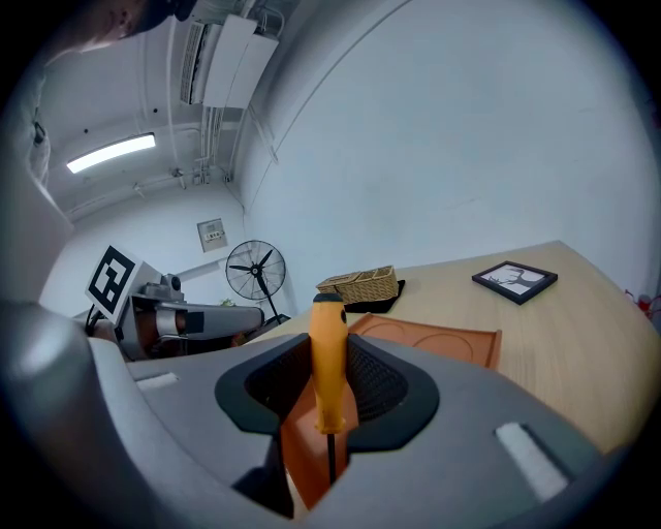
> How far does the camera sit from the point at (425, 177)?
58.1 centimetres
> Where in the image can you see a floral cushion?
no floral cushion in this image
> distance from camera to the point at (446, 217)?
57.1 centimetres
